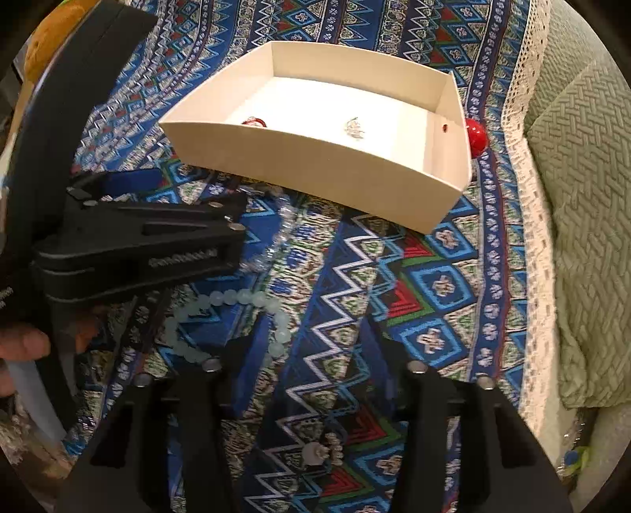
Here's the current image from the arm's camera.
Question: please estimate depth for the small beaded pendant located at x=319, y=450
Tell me briefly.
Answer: I'd estimate 9.7 centimeters.

Question: please estimate depth for the spot at pixel x=195, y=197
Tell me briefly.
Answer: I'd estimate 16.1 centimeters.

Question: please estimate depth for the red ball located at x=477, y=136
Tell me briefly.
Answer: I'd estimate 13.2 centimeters.

Question: please estimate depth for the spot at pixel x=272, y=242
Tell me briefly.
Answer: I'd estimate 14.5 centimeters.

Question: please estimate depth for the spot at pixel x=177, y=310
Tell me briefly.
Answer: I'd estimate 12.7 centimeters.

Question: please estimate depth for the spot at pixel x=319, y=255
Tell me briefly.
Answer: I'd estimate 14.1 centimeters.

